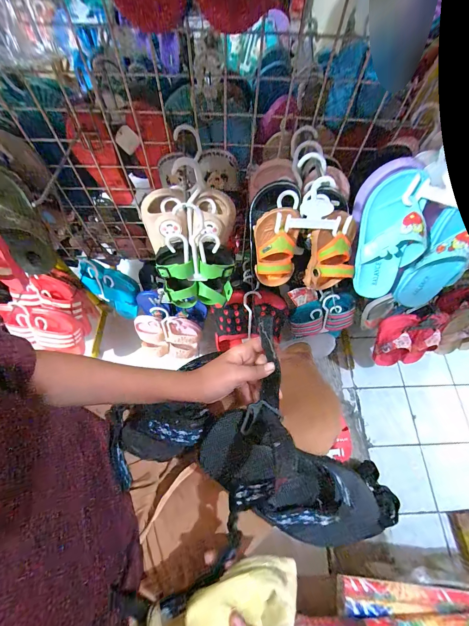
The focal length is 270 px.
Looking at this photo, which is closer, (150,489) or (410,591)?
(150,489)

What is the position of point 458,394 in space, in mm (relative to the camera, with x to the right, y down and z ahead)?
(874, 319, 1054)

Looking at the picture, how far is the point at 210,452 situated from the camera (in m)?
0.33

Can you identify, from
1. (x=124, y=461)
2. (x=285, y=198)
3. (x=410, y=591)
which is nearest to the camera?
(x=124, y=461)

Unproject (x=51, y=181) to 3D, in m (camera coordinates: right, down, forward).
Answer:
(-0.392, -0.280, 0.577)

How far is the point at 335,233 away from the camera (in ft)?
1.40

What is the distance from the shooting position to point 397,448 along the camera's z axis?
3.223 feet

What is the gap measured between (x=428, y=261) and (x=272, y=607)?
459 mm

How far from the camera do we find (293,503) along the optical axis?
317 mm

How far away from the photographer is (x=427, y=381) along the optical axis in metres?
1.07

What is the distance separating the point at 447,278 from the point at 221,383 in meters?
0.39

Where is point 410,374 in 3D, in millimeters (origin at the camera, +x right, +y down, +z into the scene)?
(705, 245, 1077)

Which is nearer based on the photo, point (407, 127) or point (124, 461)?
point (124, 461)

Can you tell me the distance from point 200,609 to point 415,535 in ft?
3.19

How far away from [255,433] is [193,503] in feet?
0.40

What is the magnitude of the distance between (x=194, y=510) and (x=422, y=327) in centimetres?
72.9

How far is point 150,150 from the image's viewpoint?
520mm

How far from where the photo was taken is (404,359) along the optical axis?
888 millimetres

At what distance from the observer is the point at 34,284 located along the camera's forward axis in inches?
30.29

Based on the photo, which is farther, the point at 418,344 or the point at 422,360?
the point at 422,360

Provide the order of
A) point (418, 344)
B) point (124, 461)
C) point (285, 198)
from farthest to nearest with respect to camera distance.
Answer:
point (418, 344)
point (285, 198)
point (124, 461)

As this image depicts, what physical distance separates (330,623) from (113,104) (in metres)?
0.99

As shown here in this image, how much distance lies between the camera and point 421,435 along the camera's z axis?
1001 millimetres
